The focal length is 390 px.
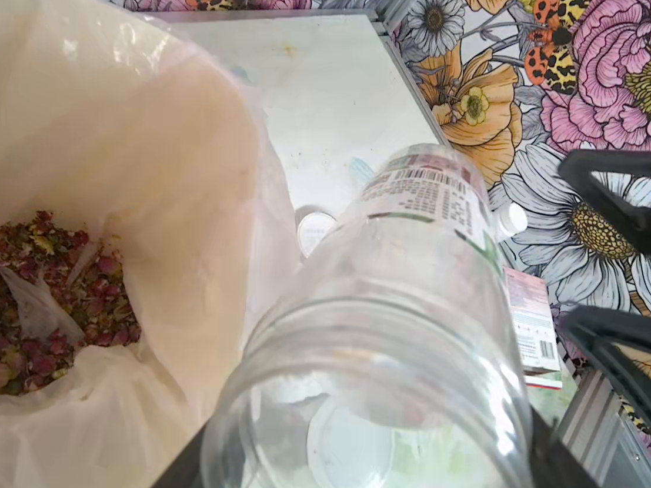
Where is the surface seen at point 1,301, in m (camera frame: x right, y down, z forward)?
(-0.227, 0.036, 0.320)

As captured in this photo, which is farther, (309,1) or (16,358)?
(309,1)

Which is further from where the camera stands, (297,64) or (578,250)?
(578,250)

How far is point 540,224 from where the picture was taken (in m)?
0.670

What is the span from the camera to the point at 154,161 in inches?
9.11

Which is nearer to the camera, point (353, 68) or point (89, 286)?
point (89, 286)

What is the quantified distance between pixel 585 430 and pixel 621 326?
24.21 inches

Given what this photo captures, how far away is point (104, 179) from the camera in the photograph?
263 mm

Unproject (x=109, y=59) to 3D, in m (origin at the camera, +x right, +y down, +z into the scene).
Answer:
(-0.093, -0.076, 0.180)

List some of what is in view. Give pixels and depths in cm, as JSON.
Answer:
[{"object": "red-and-white label", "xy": [427, 194], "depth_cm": 13.5}]

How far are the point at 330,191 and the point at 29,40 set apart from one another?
0.370 metres

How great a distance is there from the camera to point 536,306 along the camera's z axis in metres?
0.580

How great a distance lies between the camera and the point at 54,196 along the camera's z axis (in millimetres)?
289

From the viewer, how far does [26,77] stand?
19.6 cm

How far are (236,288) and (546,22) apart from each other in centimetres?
62.8

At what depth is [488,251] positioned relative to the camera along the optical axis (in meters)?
0.112

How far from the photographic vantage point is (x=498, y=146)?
67.6 centimetres

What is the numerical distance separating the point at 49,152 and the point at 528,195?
671 millimetres
